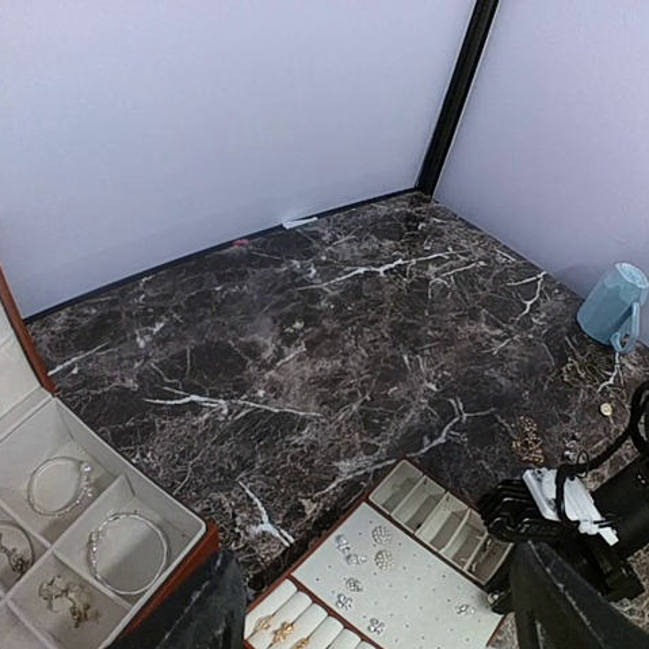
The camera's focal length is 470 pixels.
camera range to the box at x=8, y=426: 11 in
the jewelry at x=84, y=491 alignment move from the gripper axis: left: 9 in; down: 6 in
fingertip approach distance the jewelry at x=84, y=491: 7 in
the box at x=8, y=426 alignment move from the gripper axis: left: 11 in; down: 4 in
